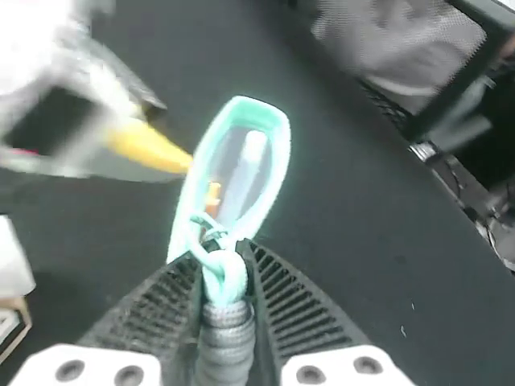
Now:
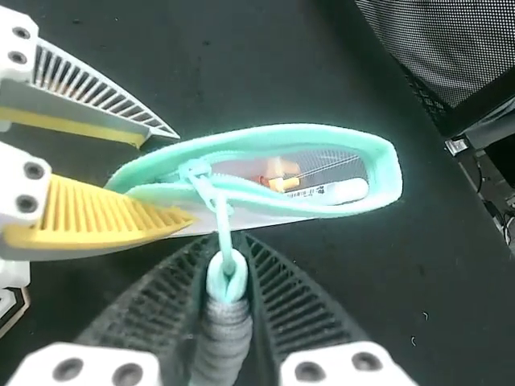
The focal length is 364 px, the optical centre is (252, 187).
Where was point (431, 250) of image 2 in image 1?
[411, 243]
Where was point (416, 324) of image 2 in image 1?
[405, 313]
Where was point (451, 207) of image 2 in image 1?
[424, 202]
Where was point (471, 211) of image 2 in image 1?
[444, 205]
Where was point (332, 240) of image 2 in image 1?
[317, 241]
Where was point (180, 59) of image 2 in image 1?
[160, 88]
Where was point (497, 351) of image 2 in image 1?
[486, 334]
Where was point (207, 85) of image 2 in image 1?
[187, 110]
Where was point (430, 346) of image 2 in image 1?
[421, 333]
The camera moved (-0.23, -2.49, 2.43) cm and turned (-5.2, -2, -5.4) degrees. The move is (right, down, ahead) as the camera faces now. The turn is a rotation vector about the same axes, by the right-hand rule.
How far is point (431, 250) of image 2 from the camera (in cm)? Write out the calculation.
Same point in image 1: (411, 243)
Lens distortion: small
With the camera's turn undone = (411, 243) rotated by (5.2, 2, 5.4) degrees = (420, 226)
Shift in y = 226 - 250 = -24 px
Pixels from centre = 226 - 187 = 39 px
Depth = (focal length * move down - pixels from centre * move ahead) / shift = (364 * (-2.49) - 39 * 2.43) / (-24) = (-906.36 - 94.77) / (-24) = -1001.13 / (-24) = 41.7 cm
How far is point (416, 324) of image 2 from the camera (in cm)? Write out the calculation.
Same point in image 1: (405, 313)
Lens distortion: small
With the camera's turn undone = (405, 313) rotated by (5.2, 2, 5.4) degrees = (405, 293)
Shift in y = 293 - 324 = -31 px
Pixels from centre = 293 - 187 = 106 px
Depth = (focal length * move down - pixels from centre * move ahead) / shift = (364 * (-2.49) - 106 * 2.43) / (-31) = (-906.36 - 257.58) / (-31) = -1163.94 / (-31) = 37.5 cm
